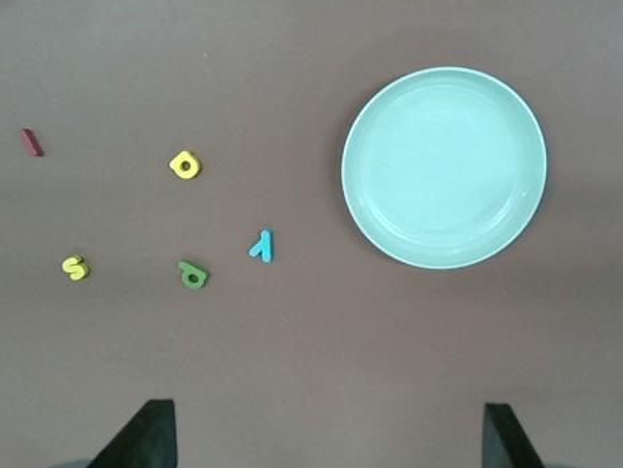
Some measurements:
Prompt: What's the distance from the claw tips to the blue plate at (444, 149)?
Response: 39.1 cm

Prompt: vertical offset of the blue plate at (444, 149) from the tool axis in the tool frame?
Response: 9.3 cm up

